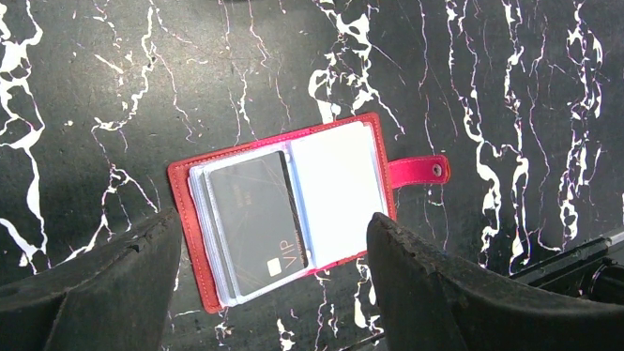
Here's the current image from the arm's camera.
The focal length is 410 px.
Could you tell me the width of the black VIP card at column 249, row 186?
About 5.3cm

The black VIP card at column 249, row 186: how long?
About 8.5cm

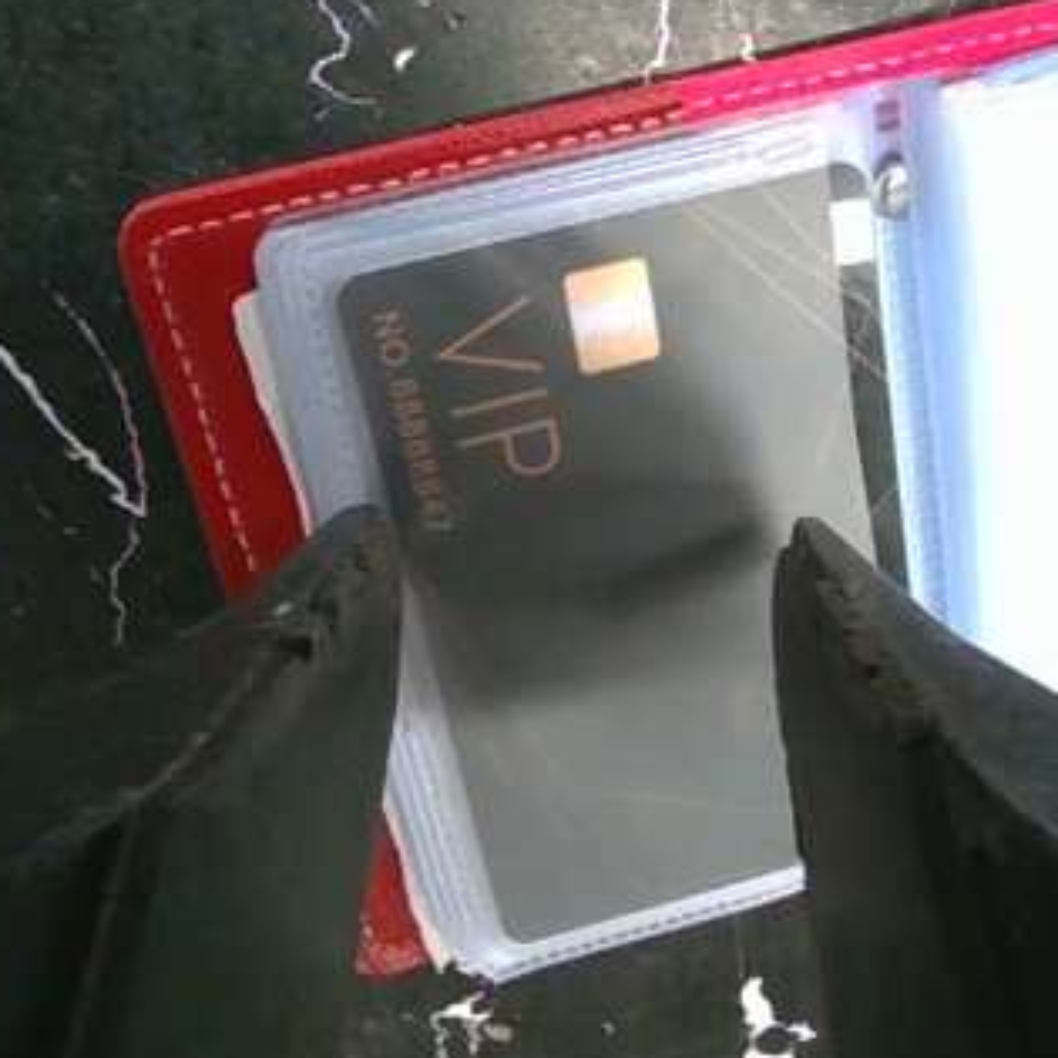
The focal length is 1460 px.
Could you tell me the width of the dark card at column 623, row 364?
About 5.2cm

